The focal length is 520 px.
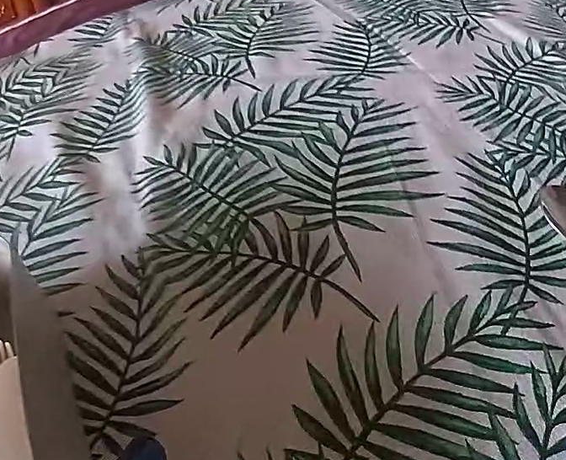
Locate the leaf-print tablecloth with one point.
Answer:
(336, 243)

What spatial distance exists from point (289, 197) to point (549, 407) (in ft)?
0.56

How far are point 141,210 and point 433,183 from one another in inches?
6.47

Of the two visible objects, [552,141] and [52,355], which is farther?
[552,141]

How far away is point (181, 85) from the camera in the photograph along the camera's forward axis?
0.39 m

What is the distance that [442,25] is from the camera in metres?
0.41

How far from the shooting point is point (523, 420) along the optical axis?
17.6cm

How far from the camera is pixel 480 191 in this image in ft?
0.87

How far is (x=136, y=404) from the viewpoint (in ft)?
0.68

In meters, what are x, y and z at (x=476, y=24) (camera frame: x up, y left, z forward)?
(0.189, -0.164, 0.416)

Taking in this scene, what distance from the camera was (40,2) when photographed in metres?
1.03

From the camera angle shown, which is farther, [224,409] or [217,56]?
[217,56]

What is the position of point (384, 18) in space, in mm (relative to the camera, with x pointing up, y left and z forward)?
(193, -84, 435)

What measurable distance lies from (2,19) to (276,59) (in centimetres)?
98.8

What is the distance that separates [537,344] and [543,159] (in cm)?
13.2

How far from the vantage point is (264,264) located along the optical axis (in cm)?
25.2

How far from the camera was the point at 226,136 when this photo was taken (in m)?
0.33
